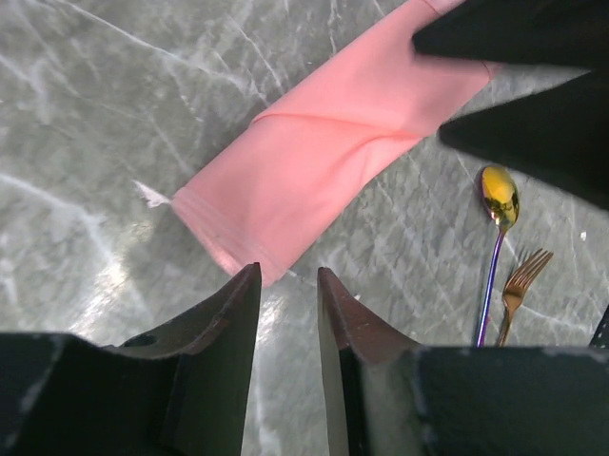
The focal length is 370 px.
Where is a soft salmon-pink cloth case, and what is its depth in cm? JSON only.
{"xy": [261, 203], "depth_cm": 22.7}
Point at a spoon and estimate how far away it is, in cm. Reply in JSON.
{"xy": [498, 187], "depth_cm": 30.6}
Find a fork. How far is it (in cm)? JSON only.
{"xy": [515, 290], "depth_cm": 33.0}
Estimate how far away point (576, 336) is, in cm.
36.3
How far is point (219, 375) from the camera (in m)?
0.077
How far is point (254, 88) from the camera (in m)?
0.251
